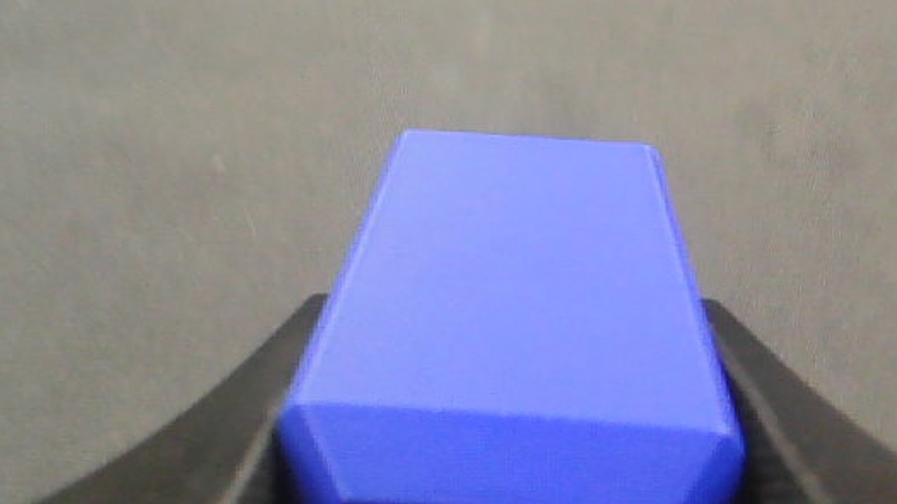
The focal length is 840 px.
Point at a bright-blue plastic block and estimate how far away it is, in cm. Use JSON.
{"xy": [508, 414], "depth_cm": 8.4}
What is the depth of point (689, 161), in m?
0.43
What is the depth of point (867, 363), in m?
0.36
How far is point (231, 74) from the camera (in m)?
0.47
